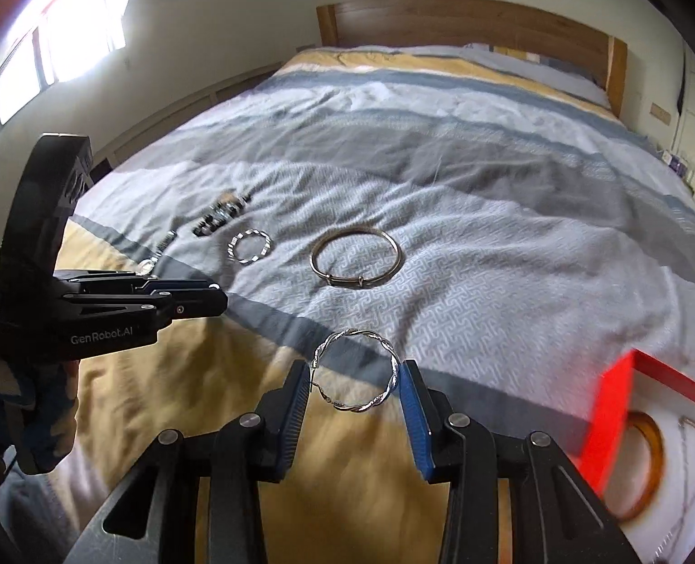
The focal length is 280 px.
Which one is deeper in the image, the point at (379, 439) or the point at (264, 170)?
Answer:
point at (264, 170)
So how far away from us is the point at (142, 232) in this picture in centimetres? Just the number.
Answer:
29.2
Am I right that the point at (368, 507) is closer to the camera than the point at (234, 209), or not?
Answer:
Yes
